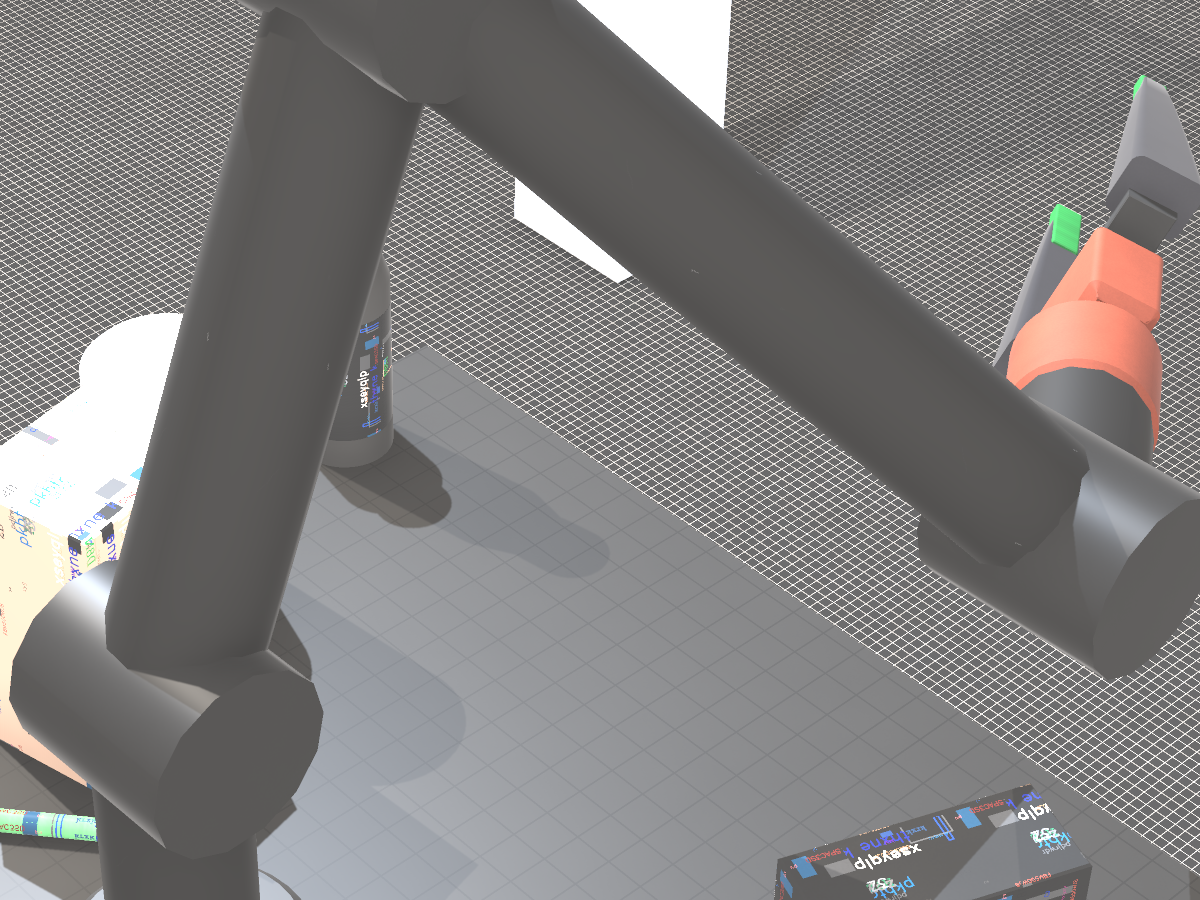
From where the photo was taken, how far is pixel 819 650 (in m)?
1.224

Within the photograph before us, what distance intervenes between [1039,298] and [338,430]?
1.025 ft

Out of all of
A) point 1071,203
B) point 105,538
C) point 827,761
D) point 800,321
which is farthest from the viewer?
point 1071,203

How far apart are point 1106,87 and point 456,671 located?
227.4 centimetres

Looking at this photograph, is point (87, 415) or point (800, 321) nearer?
point (800, 321)

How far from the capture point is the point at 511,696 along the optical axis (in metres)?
1.197

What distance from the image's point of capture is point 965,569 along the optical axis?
3.309 feet

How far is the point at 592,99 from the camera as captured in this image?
0.882m

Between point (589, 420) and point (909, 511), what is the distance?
0.323m

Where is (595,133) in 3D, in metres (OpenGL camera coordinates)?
(-0.001, 0.095, -0.885)

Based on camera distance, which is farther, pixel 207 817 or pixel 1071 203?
pixel 1071 203

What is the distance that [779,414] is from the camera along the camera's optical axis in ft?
9.334

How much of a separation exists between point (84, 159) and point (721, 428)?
80.3 cm

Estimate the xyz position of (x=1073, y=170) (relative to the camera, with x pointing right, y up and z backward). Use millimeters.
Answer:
(514, 303, -3197)

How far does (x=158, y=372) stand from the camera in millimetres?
1159

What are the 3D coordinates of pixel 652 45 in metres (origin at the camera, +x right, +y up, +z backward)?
(0.051, 0.392, -2.856)

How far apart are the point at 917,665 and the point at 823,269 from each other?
1675 millimetres

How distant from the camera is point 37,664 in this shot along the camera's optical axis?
0.957 meters

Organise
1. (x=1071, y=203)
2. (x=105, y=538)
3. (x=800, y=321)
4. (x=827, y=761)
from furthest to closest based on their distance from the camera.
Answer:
(x=1071, y=203), (x=827, y=761), (x=105, y=538), (x=800, y=321)

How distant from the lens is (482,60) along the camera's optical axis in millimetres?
868

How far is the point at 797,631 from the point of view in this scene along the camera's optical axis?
48.53 inches

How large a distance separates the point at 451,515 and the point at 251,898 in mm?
304

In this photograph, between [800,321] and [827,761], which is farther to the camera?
[827,761]
